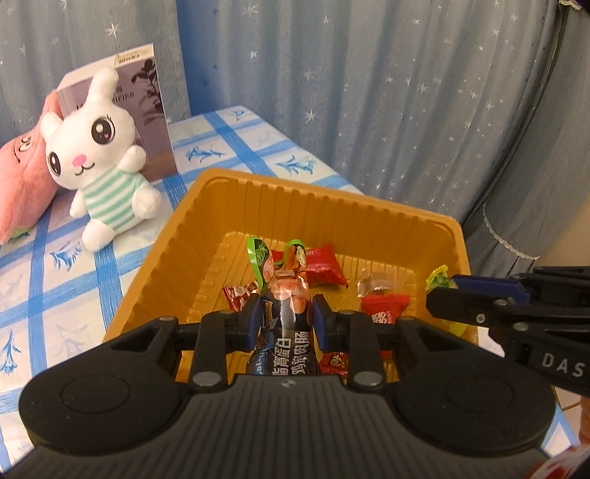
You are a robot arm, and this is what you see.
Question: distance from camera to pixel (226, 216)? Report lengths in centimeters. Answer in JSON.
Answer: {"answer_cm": 29.2}

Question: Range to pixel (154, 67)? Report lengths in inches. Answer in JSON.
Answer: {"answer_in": 10.2}

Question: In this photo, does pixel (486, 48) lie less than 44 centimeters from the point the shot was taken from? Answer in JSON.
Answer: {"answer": false}

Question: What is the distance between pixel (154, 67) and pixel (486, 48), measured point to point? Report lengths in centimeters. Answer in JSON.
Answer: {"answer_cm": 95.0}

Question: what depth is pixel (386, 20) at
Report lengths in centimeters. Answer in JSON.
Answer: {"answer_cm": 44.1}

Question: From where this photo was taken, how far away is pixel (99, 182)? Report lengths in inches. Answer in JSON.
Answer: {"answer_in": 9.6}

